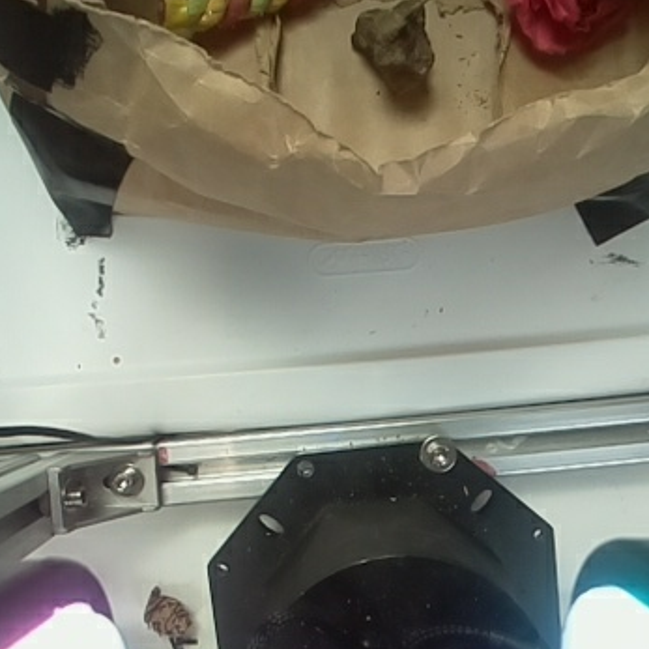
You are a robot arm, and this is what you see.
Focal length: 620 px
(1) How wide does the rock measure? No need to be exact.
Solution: 0.03 metres
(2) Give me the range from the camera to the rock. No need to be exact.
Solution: 0.25 metres
